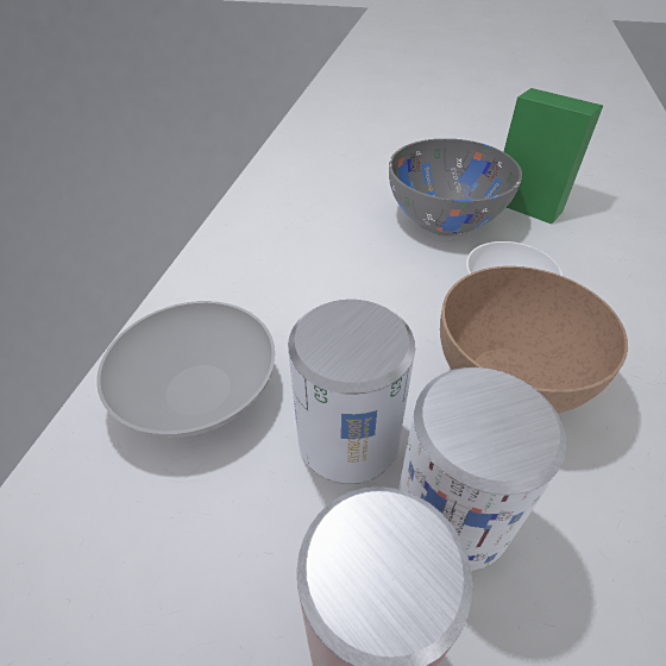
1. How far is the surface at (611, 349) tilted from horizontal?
about 82 degrees
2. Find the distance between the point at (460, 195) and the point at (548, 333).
about 23.6 cm
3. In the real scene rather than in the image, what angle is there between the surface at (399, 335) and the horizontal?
about 0 degrees
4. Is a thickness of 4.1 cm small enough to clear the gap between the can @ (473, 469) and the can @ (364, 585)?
no
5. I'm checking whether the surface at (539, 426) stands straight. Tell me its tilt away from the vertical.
about 90 degrees
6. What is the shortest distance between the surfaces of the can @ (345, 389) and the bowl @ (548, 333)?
about 4.2 cm
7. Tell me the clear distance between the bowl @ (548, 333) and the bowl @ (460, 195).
about 10.0 cm
